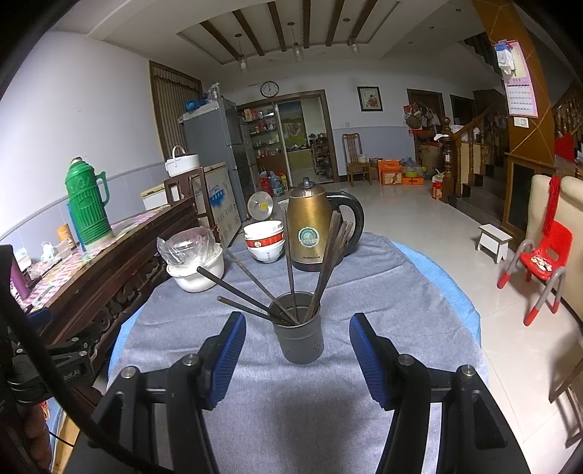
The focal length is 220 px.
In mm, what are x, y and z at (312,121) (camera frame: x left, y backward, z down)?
(-383, -4289, -2986)

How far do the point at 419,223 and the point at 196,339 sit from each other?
2396 mm

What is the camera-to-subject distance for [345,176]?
4.489 meters

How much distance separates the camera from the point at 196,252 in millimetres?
554

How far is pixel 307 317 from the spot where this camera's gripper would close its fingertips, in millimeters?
224

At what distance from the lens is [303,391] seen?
0.997 feet

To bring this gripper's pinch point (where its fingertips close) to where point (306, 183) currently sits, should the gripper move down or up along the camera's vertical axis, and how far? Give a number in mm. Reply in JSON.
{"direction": "up", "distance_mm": 223}

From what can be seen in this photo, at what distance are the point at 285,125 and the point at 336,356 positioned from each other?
506.4cm

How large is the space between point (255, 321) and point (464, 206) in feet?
9.616

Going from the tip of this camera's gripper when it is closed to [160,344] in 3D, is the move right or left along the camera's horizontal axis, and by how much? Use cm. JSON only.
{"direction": "left", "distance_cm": 31.5}

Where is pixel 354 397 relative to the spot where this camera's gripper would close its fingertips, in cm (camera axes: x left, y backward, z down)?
(-8.7, -14.7, 17.1)

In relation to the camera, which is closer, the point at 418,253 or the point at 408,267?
the point at 408,267

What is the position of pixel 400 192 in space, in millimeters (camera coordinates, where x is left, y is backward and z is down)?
(-1721, -3292, -1058)

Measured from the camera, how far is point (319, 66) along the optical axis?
10.882ft

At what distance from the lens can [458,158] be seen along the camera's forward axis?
7.168 ft

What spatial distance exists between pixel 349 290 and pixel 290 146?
4860mm

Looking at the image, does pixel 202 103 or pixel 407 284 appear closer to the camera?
pixel 407 284

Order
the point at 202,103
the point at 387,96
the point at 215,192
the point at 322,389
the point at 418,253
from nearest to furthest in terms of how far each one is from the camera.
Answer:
the point at 322,389 → the point at 418,253 → the point at 215,192 → the point at 202,103 → the point at 387,96

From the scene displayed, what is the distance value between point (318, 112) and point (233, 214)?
3280 millimetres

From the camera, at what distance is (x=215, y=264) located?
59.7 cm

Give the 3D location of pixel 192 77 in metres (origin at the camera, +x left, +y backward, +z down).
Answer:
(1.761, -2.589, -3.071)

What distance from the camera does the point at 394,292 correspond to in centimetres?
46.2

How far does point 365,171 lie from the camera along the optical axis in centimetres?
416.1

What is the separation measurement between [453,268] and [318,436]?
5.433ft

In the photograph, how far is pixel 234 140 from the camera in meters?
2.727

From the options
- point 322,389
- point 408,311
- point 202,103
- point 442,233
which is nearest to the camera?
point 322,389

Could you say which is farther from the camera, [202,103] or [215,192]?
[202,103]
